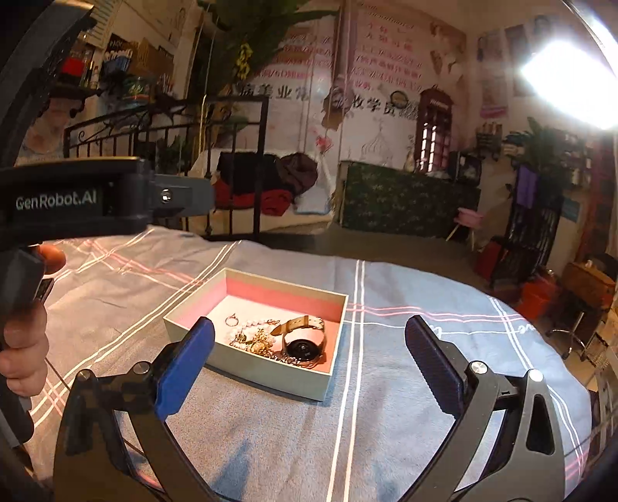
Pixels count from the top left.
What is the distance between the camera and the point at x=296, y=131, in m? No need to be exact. Approximately 2.54 m.
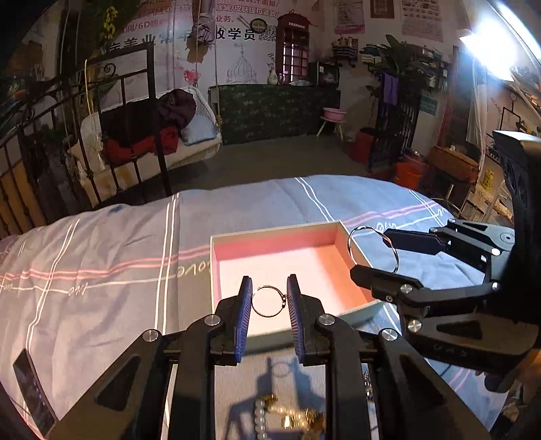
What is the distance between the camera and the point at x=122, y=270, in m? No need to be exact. Approximately 0.29 m.
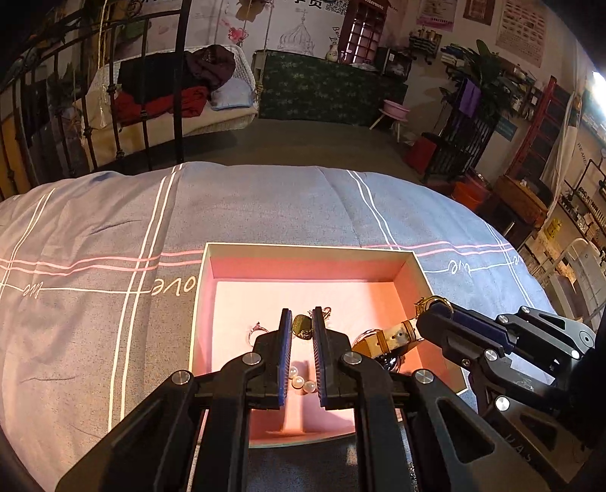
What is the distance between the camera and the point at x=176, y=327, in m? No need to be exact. Approximately 0.18 m.
